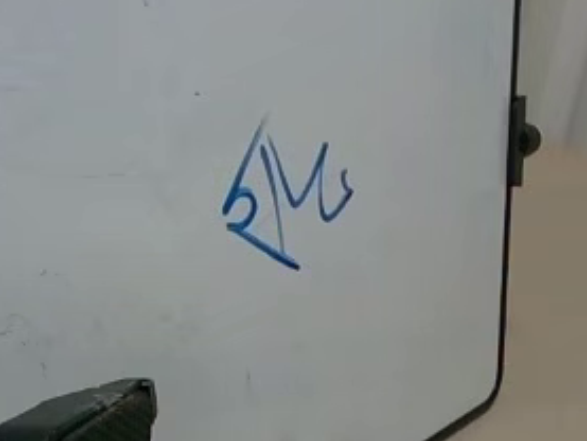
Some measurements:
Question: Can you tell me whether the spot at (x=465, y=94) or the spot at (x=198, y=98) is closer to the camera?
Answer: The spot at (x=198, y=98)

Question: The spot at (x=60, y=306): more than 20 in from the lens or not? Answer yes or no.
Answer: No

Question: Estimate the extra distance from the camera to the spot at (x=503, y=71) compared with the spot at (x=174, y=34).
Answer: 4.5 in

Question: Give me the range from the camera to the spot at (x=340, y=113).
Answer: 9.0 in

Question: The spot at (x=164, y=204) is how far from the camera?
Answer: 7.3 in

